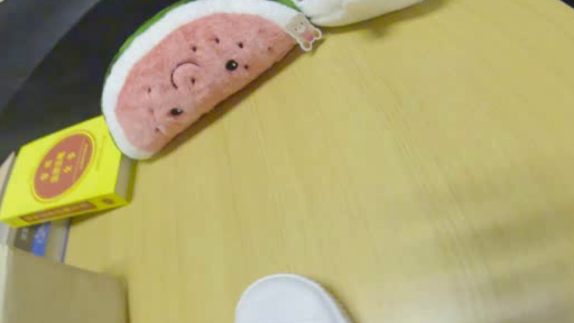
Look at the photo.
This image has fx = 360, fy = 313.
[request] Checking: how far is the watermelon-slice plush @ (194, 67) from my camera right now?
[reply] 37.5 cm.
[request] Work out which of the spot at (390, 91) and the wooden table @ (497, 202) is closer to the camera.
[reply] The wooden table @ (497, 202).
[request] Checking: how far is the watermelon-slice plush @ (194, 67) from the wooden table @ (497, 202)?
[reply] 31.8 cm.
